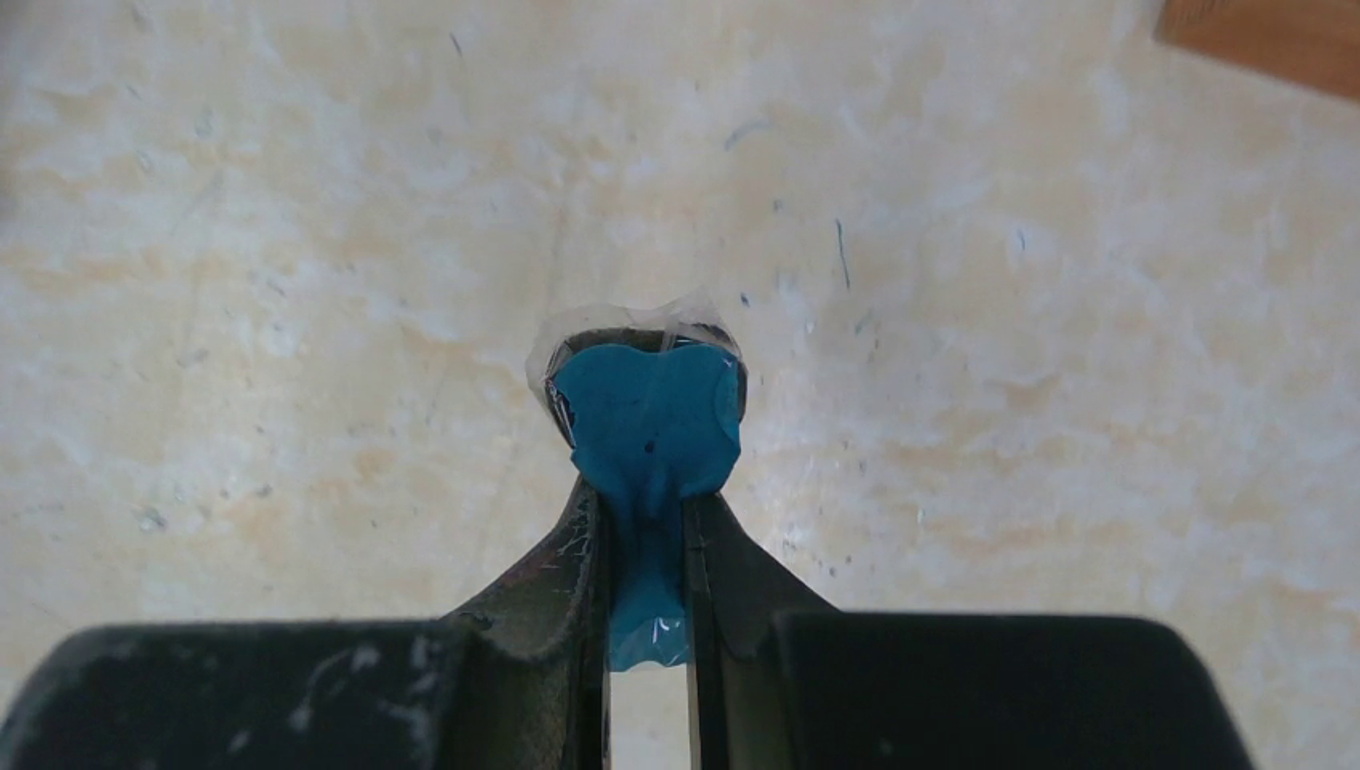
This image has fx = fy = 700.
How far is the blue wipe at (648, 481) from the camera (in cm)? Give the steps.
Real size ≈ 5.3 cm
Edges: (644, 353), (654, 660)
Size in pixels = √((654 − 644)² + (660 − 353)²) = 307 px
Distance from the camera = focal length × real size ÷ size in pixels = 700 × 5.3 ÷ 307 = 12.1 cm
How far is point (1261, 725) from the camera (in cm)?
28.4
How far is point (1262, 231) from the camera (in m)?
0.255
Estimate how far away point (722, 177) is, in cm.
24.6
